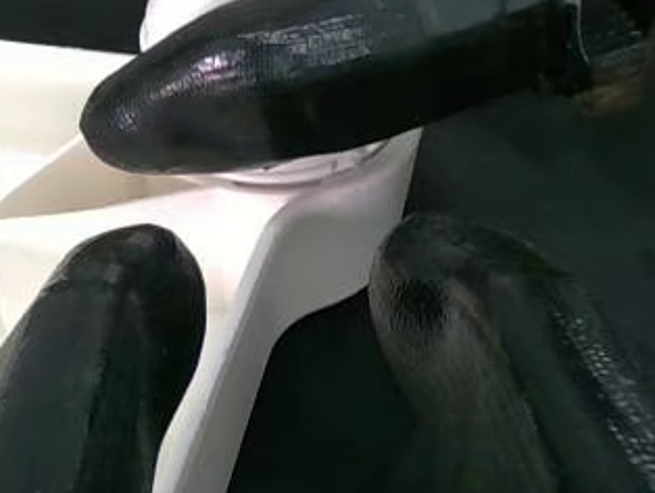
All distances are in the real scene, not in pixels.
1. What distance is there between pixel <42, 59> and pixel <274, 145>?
about 7.1cm
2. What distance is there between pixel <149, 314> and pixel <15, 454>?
about 2.4cm
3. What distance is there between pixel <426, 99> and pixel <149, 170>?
about 4.2cm
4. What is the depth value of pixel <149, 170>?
about 12.4cm
